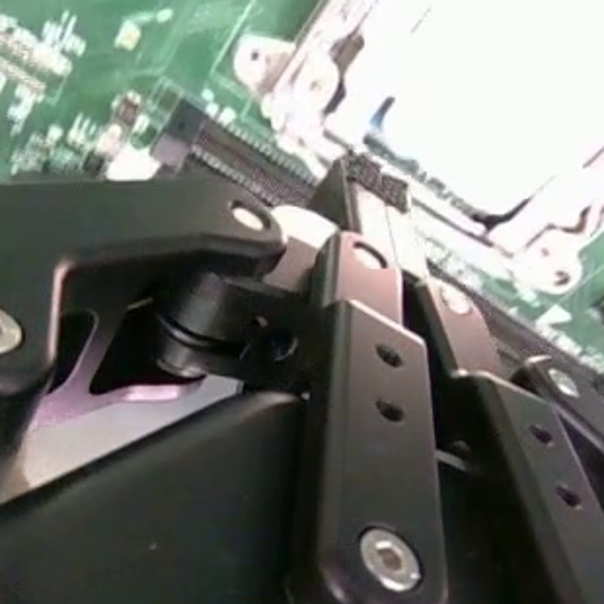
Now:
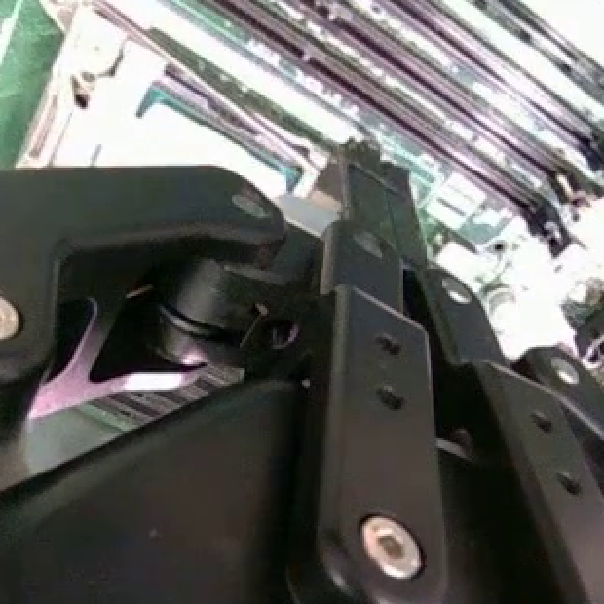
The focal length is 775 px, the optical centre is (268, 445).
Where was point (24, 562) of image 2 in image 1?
on the gripper
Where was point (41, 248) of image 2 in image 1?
on the gripper
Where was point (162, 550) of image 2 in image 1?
on the gripper
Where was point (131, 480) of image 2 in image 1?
on the gripper
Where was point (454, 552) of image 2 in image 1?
on the gripper
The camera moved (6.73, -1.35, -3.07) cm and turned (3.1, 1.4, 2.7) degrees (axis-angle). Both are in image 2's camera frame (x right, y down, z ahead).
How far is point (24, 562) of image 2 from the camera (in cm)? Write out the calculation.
Same point in image 1: it moves with the camera, so can't triangulate
Depth: about 6.5 cm
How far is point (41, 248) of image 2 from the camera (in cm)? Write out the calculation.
Same point in image 1: it moves with the camera, so can't triangulate
Depth: about 9.6 cm
